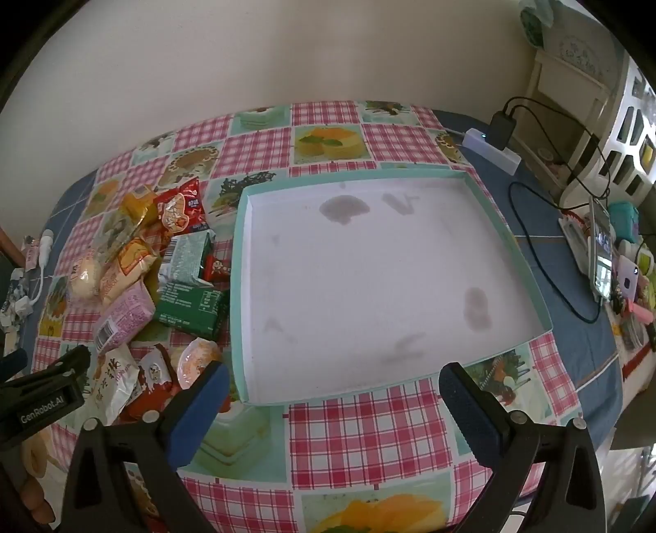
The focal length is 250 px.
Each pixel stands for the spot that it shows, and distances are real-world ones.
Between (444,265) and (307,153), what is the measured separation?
0.836 ft

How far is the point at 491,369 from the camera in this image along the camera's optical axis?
0.192 meters

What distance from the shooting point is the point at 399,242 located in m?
0.255

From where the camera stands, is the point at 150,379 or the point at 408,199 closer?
the point at 150,379

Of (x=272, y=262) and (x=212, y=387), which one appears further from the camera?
(x=272, y=262)

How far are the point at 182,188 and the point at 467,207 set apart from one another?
1.179 feet

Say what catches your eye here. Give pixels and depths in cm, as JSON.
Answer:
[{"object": "white power strip", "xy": [492, 150], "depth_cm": 33.1}, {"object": "shallow teal-rimmed box lid", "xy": [240, 295], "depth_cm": 20.4}]

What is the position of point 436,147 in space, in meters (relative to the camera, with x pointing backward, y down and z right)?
(-0.354, -0.241, 0.176)

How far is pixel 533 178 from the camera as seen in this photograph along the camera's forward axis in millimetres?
339

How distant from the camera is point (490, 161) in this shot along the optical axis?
349mm

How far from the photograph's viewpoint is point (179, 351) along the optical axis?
0.179m

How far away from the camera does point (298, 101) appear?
41.9cm

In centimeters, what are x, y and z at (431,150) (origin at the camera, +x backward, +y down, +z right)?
(-34.9, -23.0, 16.4)

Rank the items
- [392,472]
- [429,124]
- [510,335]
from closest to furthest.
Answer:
[392,472] → [510,335] → [429,124]

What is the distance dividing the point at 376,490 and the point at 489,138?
0.515m

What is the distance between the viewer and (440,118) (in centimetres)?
41.2

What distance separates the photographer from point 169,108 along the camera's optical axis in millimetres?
365

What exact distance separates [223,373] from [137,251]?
23.2 centimetres
